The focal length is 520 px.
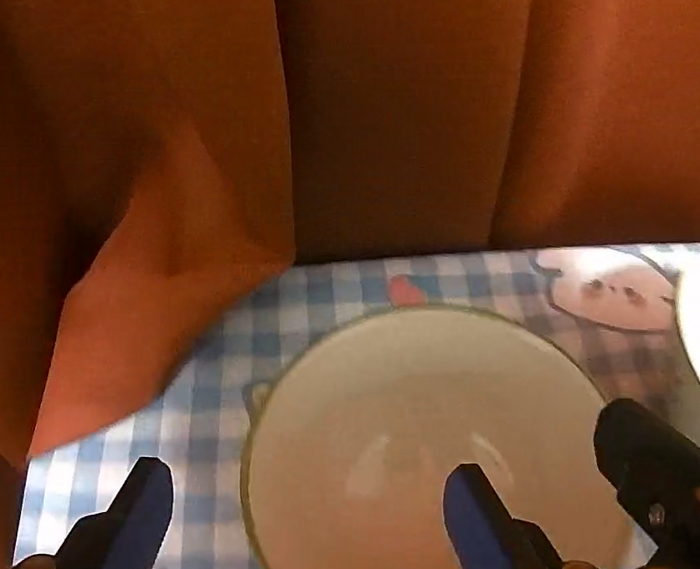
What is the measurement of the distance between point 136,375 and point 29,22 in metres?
0.195

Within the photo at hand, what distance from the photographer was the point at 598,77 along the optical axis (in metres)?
0.218

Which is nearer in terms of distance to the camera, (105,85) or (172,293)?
(172,293)

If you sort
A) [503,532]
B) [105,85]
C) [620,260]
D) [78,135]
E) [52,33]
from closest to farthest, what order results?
[503,532] < [52,33] < [105,85] < [78,135] < [620,260]

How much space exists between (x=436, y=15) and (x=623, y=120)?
0.132 m

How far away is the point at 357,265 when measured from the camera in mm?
299

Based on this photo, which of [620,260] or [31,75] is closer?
[31,75]

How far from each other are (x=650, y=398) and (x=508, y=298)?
0.100m

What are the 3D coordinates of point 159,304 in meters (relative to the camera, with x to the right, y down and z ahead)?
(-0.085, 0.008, 0.221)

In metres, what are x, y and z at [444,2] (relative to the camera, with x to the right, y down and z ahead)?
(0.037, -0.105, 0.170)

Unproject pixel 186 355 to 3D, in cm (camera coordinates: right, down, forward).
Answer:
(-8.6, 3.7, 25.9)

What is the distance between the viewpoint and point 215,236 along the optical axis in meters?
0.223

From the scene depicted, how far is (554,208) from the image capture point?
29.1cm

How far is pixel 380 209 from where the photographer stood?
0.263 m

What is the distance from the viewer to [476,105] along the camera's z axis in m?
0.215

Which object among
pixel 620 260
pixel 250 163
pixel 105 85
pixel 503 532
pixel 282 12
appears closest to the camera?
pixel 503 532

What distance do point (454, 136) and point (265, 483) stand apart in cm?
16.9

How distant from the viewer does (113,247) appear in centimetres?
29.5

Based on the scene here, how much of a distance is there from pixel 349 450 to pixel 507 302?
0.142 metres

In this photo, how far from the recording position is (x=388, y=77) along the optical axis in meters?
0.193

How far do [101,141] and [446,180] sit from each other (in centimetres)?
19.5

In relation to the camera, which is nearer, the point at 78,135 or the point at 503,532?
the point at 503,532

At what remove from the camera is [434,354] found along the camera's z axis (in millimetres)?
191
